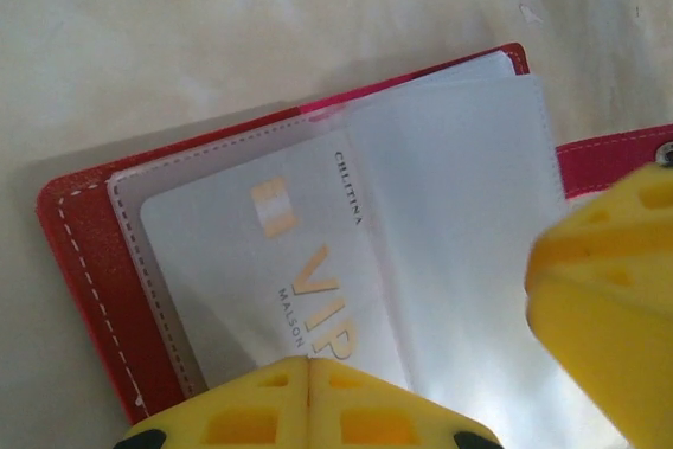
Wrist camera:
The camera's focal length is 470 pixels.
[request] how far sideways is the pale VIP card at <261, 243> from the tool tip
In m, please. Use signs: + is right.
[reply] -0.010
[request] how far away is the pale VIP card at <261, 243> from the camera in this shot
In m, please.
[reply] 0.096
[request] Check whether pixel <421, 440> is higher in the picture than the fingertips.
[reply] no
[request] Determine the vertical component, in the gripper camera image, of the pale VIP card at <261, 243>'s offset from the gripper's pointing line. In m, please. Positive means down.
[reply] -0.024
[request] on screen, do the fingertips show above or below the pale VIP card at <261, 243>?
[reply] below
